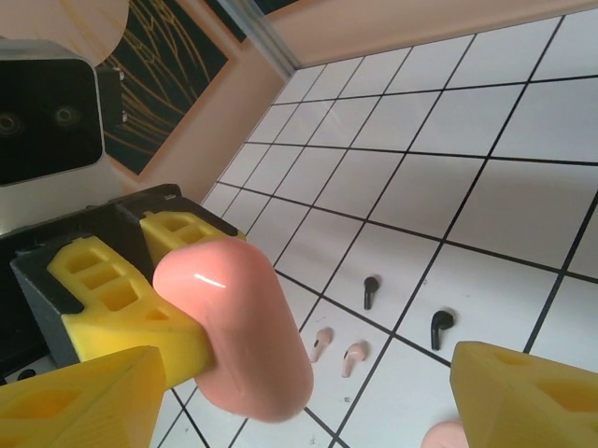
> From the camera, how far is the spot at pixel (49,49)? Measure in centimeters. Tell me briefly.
The spot at pixel (49,49) has a depth from the camera of 12.5 cm.
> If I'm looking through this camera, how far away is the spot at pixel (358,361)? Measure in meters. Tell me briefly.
The spot at pixel (358,361) appears at a camera distance of 0.337 m.
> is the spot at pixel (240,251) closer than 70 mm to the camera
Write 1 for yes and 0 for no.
0
